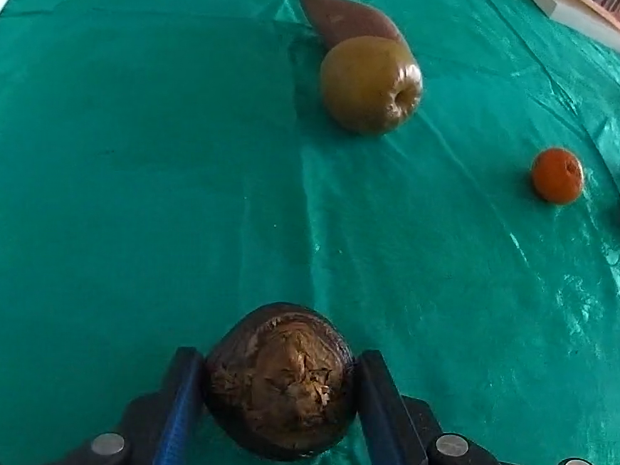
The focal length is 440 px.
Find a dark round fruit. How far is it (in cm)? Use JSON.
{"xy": [280, 392], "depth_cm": 9.9}
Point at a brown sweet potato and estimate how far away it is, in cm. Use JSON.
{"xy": [339, 18], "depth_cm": 21.6}
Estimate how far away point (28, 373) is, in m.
0.123
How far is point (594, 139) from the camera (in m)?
0.269
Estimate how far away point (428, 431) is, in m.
0.081
